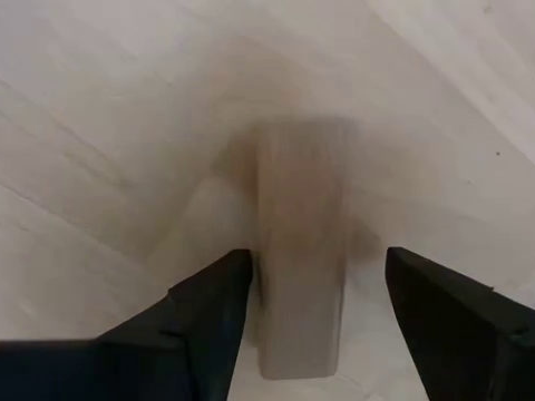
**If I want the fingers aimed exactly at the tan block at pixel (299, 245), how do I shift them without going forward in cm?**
Jog 0.6 cm left and 0.8 cm up.

